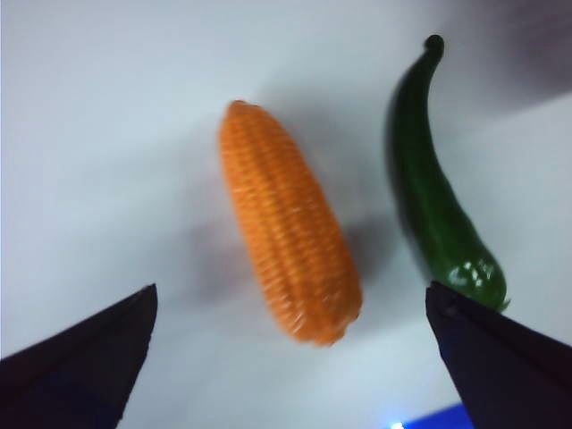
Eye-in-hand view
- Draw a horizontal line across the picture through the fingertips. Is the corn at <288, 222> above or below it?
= above
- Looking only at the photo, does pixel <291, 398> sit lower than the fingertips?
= yes
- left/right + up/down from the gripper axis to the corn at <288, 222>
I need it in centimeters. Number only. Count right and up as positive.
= -0.2, 0.1
